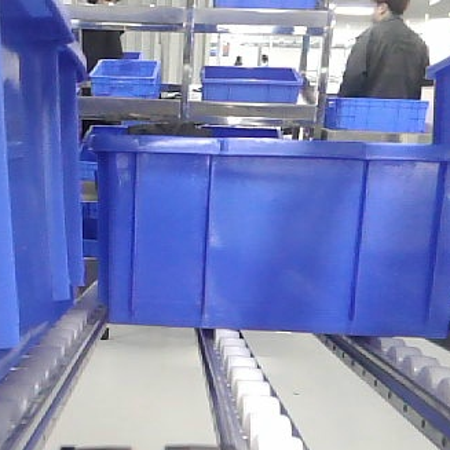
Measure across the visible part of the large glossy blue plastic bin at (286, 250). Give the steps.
Physical size: about 16.4 cm
Edge pixels: (283, 329), (291, 142)
Size in the image = sqrt((291 - 283)^2 + (329 - 142)^2) = 187 px
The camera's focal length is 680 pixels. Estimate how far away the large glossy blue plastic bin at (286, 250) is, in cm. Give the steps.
Distance = focal length * physical size / size in the image = 680 * 16.4 / 187 = 59.6 cm
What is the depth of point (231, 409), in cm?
47.8
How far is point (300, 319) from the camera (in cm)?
61.8
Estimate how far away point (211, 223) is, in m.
0.605
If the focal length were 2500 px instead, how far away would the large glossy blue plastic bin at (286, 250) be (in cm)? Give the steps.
Distance = focal length * physical size / size in the image = 2500 * 16.4 / 187 = 219.3 cm
